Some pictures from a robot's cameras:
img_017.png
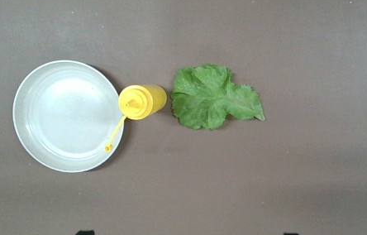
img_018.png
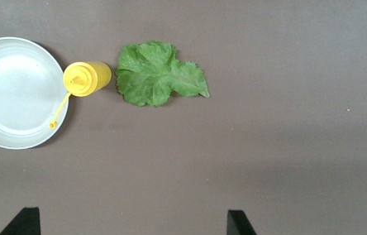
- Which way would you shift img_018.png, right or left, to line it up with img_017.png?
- right
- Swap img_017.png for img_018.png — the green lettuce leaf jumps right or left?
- left
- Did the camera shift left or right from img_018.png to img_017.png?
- left
